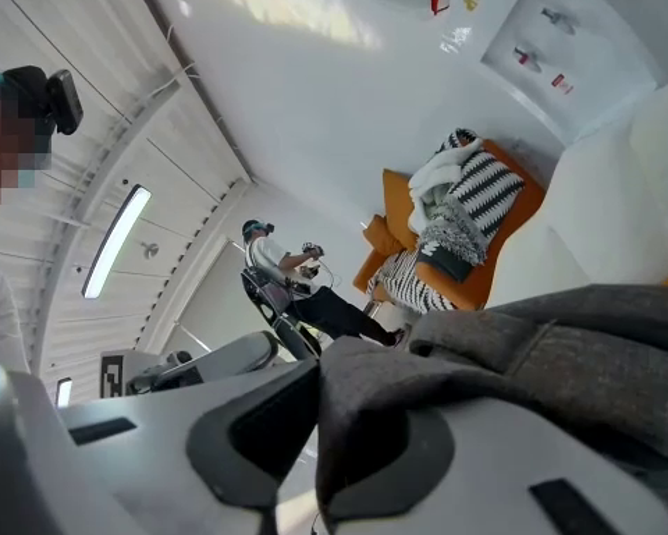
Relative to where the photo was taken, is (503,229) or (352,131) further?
(352,131)

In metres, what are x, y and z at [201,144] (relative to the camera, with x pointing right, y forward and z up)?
(-1.563, 1.985, 1.441)

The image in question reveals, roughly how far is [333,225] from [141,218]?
2465 millimetres

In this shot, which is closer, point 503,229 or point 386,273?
point 503,229

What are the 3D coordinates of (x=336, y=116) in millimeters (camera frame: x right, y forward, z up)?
(17, 1088, 905)

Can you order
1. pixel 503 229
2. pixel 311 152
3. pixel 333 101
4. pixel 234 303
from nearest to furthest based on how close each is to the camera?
pixel 503 229 < pixel 333 101 < pixel 311 152 < pixel 234 303

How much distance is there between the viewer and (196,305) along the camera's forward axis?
3072mm

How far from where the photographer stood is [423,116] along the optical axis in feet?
2.572

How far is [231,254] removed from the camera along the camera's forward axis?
3179 millimetres

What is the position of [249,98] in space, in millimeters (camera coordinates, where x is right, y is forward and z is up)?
(-660, 1300, 1330)

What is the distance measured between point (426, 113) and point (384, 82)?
0.756ft

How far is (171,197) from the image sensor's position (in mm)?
2062

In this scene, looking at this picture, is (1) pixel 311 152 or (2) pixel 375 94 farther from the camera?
(1) pixel 311 152

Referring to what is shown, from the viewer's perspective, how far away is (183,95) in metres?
1.244

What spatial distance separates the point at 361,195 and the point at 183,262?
113.28 inches

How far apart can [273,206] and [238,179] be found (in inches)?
31.09

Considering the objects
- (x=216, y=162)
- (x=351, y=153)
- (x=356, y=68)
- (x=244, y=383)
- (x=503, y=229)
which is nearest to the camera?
(x=244, y=383)

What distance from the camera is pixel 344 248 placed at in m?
2.993

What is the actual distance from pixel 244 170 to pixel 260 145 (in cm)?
92.1

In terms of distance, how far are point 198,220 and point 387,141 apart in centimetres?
289.4

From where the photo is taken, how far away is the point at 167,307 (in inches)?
109.13

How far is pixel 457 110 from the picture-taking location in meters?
0.660

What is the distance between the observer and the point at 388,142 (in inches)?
41.95
